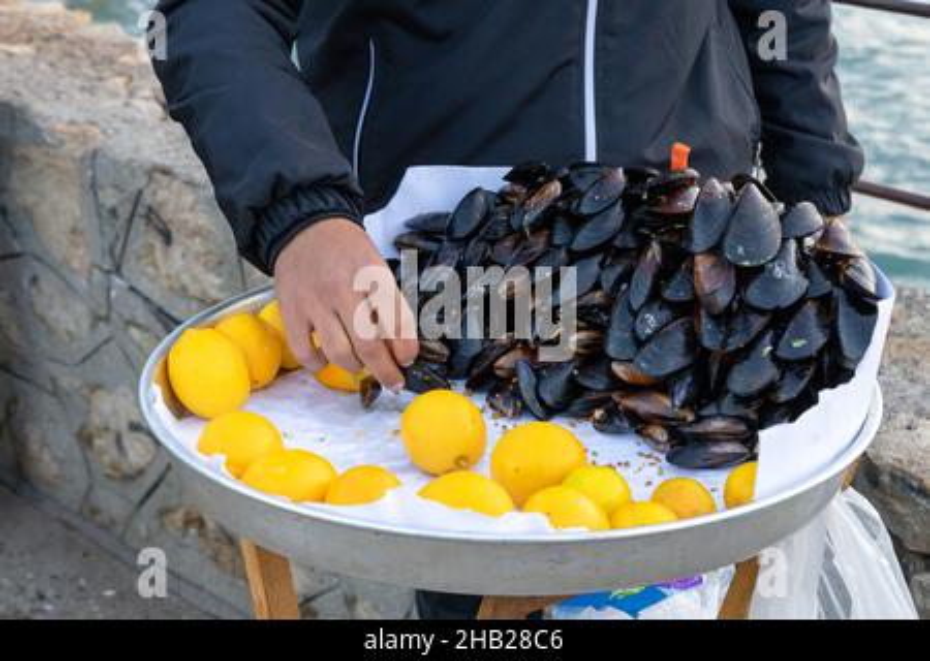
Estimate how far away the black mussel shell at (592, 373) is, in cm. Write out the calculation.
Endpoints: (575, 375), (613, 375)
True span ≈ 4.0 cm
Span in pixels = 613 − 575 = 38 px
Focal length ≈ 1280 px
Depth = focal length × true span ÷ span in pixels = 1280 × 4.0 ÷ 38 = 134.7 cm
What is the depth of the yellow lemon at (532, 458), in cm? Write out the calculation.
Endpoints: (497, 482), (568, 430)
True span ≈ 8.5 cm
Span in pixels = √((568 − 497)² + (482 − 430)²) = 88 px
Depth = focal length × true span ÷ span in pixels = 1280 × 8.5 ÷ 88 = 123.6 cm
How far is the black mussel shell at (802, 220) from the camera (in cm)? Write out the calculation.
Endpoints: (782, 221), (823, 221)
True span ≈ 4.3 cm
Span in pixels = 823 − 782 = 41 px
Depth = focal length × true span ÷ span in pixels = 1280 × 4.3 ÷ 41 = 134.2 cm
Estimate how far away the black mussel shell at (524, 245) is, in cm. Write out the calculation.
Endpoints: (501, 246), (549, 246)
True span ≈ 5.2 cm
Span in pixels = 549 − 501 = 48 px
Depth = focal length × true span ÷ span in pixels = 1280 × 5.2 ÷ 48 = 138.7 cm
